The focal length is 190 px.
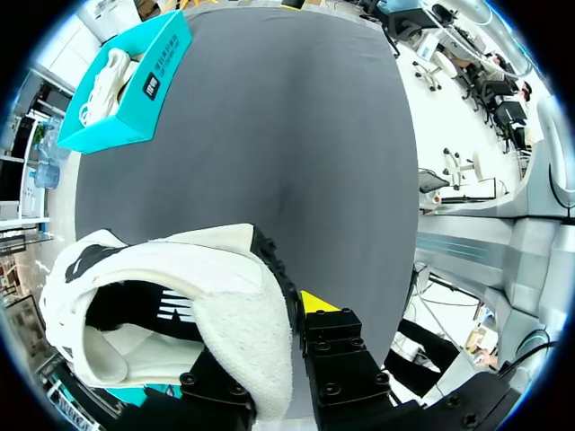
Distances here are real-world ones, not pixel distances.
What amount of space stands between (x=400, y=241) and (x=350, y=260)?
14.2 centimetres

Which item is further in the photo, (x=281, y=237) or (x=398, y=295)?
(x=398, y=295)

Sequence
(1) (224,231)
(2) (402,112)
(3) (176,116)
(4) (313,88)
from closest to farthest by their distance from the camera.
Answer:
(1) (224,231)
(3) (176,116)
(4) (313,88)
(2) (402,112)

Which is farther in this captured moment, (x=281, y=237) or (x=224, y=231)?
(x=281, y=237)

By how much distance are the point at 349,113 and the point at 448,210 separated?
2.078 feet

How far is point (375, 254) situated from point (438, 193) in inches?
32.30

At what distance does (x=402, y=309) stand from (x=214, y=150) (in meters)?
0.610

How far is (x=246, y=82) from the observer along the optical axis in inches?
13.57

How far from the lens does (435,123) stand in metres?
1.272

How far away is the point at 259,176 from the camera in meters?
0.358

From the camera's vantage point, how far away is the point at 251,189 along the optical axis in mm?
357

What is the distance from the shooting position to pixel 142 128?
27.6 centimetres

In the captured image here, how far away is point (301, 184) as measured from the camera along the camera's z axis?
14.46 inches

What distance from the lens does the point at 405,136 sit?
39.2 cm

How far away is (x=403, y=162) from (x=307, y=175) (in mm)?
258

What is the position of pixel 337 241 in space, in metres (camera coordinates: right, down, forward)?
(0.106, 0.045, 0.380)

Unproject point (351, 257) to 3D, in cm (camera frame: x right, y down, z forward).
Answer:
(14.1, 8.0, 38.5)

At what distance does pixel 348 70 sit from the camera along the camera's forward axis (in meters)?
0.370

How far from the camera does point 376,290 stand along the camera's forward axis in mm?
398

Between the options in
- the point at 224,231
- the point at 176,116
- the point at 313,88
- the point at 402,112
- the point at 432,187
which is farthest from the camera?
the point at 432,187

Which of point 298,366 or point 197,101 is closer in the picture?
point 197,101

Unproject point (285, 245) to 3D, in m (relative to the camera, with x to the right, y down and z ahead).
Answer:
(-0.001, 0.050, 0.369)

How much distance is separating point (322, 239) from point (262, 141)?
0.759 feet
